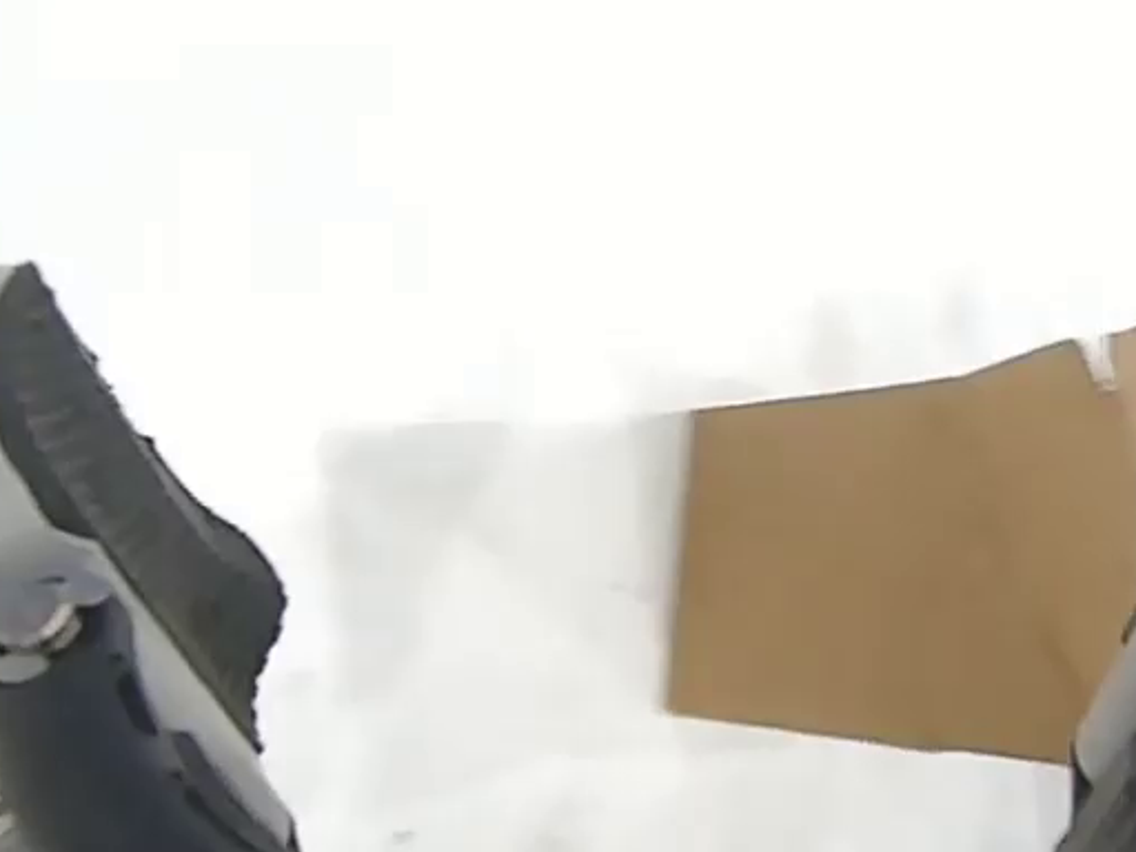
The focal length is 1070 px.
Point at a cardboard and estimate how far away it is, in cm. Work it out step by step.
Pixel: (930, 562)
Opposite edges: (916, 746), (950, 379)
Apparent size = √((950 - 916)² + (746 - 379)²) = 369 px
Real size ≈ 8.2 cm
Distance from the camera = focal length × real size / apparent size = 1070 × 8.2 / 369 = 23.8 cm
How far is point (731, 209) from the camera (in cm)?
32.7
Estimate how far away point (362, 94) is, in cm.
23.9
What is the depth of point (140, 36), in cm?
20.5
